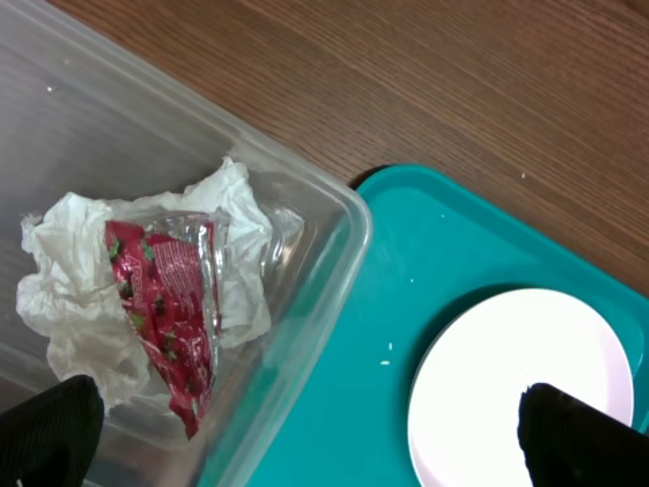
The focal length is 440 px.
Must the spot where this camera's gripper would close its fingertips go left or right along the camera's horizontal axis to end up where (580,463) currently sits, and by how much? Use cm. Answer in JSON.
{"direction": "right", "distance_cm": 4.8}

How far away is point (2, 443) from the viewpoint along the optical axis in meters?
0.06

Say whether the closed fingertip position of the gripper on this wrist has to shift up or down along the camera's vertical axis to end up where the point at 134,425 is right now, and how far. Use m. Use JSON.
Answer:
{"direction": "down", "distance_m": 0.088}

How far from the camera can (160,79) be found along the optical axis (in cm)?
28.5

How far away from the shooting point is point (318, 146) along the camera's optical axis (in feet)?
1.02

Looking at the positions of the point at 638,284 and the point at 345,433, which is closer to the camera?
the point at 345,433

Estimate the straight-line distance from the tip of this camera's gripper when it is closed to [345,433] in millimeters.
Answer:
248

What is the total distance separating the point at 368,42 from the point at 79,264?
0.794 ft

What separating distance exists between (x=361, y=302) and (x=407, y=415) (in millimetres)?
94

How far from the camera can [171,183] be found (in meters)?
0.29

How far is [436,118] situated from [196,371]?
242 millimetres

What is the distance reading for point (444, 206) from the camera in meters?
0.33

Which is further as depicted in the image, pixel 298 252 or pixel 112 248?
pixel 298 252

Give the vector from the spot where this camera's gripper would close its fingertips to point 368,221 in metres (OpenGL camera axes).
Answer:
(0.024, 0.045, -0.114)

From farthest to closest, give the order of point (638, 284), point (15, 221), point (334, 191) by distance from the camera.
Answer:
point (638, 284) > point (15, 221) > point (334, 191)

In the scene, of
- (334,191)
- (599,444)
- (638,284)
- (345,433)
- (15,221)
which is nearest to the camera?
(599,444)

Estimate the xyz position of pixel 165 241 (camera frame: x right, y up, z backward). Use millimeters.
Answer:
(-86, 1, -234)

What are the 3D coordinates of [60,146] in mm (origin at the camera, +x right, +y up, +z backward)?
(-168, 61, -272)

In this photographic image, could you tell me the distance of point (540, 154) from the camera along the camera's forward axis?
0.35 metres

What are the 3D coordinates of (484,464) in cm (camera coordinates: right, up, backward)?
(12.4, -17.2, -34.1)

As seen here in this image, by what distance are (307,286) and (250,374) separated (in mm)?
71

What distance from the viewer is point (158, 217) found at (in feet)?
0.80

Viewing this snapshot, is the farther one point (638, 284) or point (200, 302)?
point (638, 284)

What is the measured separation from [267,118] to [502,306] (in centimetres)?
21.9

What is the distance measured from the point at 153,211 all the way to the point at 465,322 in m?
0.23

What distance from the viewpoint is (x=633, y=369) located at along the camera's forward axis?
0.37m

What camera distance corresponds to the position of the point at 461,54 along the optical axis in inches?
13.03
